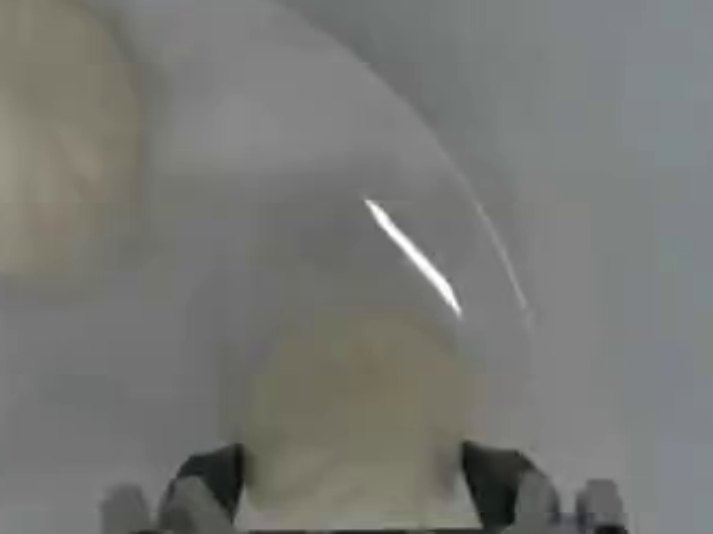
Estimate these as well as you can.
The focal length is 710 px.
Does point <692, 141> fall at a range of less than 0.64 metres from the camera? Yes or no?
yes
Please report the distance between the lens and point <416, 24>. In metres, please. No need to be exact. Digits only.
0.25
